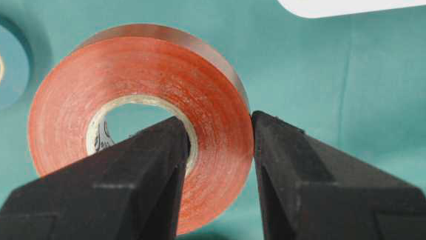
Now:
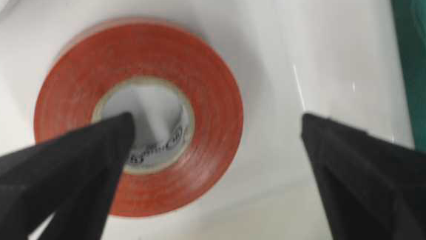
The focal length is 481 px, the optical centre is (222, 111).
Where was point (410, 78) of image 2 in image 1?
out of view
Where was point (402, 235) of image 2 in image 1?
on the gripper
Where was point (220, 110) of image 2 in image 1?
out of view
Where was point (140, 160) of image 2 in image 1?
out of view
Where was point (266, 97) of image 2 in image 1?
out of view
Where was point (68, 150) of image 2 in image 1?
on the gripper
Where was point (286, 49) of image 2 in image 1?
out of view
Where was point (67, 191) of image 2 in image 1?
on the gripper
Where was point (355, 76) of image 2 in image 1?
out of view
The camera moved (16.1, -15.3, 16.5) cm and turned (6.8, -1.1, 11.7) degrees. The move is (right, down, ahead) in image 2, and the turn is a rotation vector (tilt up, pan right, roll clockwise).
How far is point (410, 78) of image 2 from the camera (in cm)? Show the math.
Same point in image 1: out of view, so can't triangulate
Estimated depth ≈ 21.7 cm
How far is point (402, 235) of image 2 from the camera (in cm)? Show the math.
Same point in image 1: it moves with the camera, so can't triangulate
Estimated depth ≈ 9.3 cm
